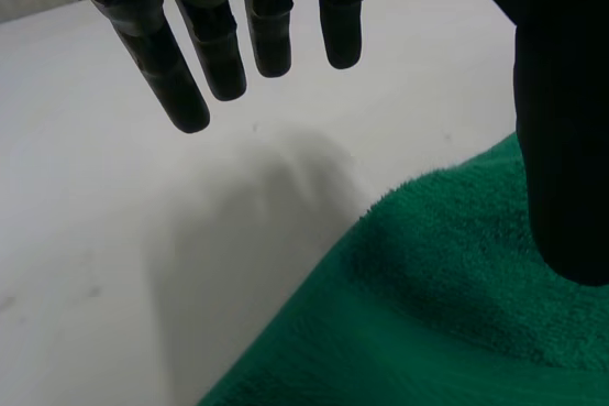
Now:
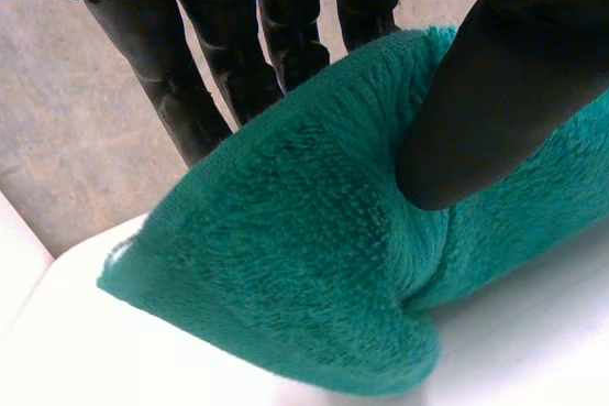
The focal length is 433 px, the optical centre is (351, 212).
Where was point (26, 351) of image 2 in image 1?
out of view
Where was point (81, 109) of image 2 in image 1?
out of view
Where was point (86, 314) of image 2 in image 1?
out of view
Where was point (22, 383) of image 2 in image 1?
out of view
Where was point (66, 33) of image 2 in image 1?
out of view
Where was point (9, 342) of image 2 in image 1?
out of view
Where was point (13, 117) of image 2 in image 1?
out of view
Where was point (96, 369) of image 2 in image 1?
out of view
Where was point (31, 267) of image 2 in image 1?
out of view
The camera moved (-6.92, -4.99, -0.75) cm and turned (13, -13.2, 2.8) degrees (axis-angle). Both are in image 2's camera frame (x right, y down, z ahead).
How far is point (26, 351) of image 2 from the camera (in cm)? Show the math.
Match in image 1: out of view, so can't triangulate
Estimated depth ~ 46.2 cm
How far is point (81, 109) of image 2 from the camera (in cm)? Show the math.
Match in image 1: out of view, so can't triangulate
Estimated depth ~ 61.5 cm
